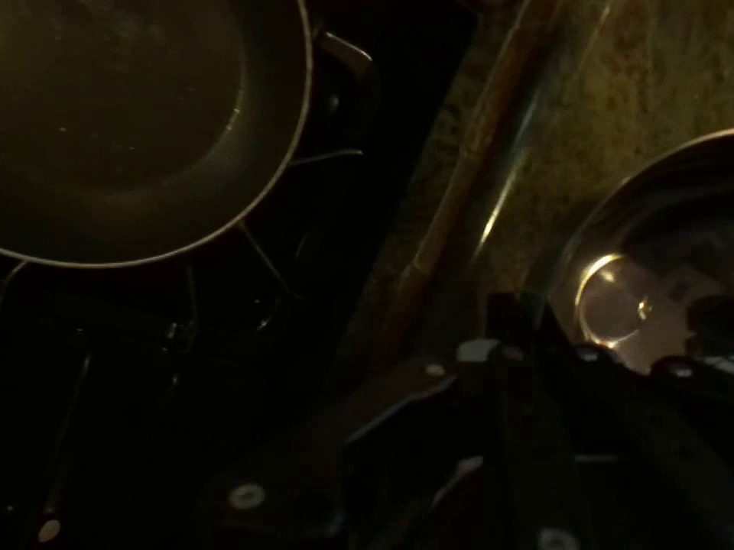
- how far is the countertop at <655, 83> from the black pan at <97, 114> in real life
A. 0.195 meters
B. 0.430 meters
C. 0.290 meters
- C. 0.290 meters
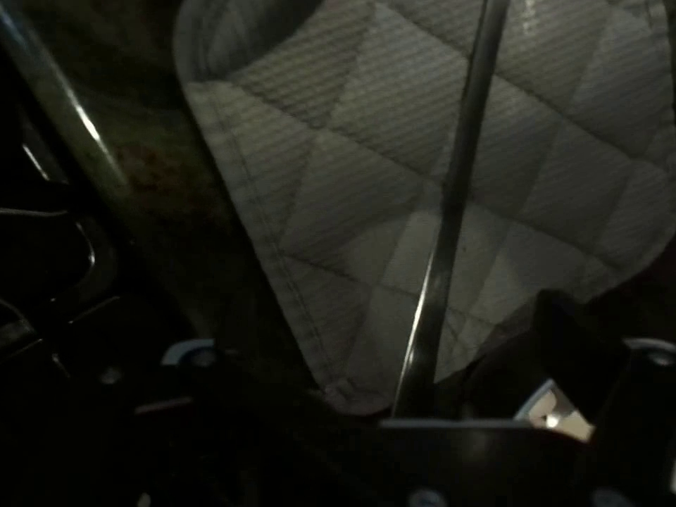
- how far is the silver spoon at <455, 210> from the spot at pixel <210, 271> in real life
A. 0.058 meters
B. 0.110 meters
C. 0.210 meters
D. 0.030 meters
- B. 0.110 meters
